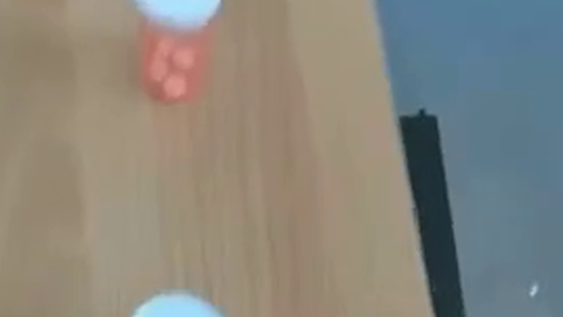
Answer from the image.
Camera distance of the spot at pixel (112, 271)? 0.222 meters
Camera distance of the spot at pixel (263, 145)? 0.246 meters
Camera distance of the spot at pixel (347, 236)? 0.241 meters
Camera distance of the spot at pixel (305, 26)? 0.263 meters
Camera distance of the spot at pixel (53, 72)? 0.240 meters
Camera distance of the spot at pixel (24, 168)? 0.227 meters
